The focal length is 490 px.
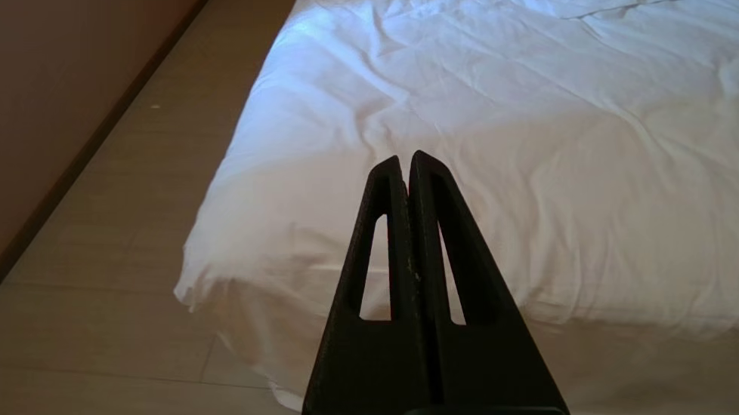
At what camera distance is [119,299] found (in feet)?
3.720

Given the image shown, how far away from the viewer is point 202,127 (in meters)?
1.576

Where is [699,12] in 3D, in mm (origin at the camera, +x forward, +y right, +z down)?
(848, 582, -345)

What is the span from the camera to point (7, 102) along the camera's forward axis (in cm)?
116.4

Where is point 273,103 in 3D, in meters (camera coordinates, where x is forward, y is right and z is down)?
(0.675, -0.135, -0.146)

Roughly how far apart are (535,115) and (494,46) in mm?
189

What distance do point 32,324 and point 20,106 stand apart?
1.795 ft

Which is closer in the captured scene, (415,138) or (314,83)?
(415,138)

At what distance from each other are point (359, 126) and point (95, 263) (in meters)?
0.923

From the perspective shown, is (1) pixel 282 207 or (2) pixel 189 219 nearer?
(1) pixel 282 207

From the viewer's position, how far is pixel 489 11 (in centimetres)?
85.9

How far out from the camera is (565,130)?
619 mm

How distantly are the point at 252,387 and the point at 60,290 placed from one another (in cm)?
55.1

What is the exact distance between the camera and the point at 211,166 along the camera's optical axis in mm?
1455

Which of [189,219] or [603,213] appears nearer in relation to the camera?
[603,213]

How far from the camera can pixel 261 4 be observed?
7.210 feet

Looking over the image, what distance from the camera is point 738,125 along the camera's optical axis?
24.50 inches

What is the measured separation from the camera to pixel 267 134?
24.78 inches

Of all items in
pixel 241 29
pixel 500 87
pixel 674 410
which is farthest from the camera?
pixel 241 29

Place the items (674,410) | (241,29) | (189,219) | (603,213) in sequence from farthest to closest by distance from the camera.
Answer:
(241,29) > (189,219) > (674,410) > (603,213)

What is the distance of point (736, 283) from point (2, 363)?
1.297 meters

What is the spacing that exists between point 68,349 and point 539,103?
1.068 metres

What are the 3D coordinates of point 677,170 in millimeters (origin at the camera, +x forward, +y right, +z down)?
(566, 358, -43)
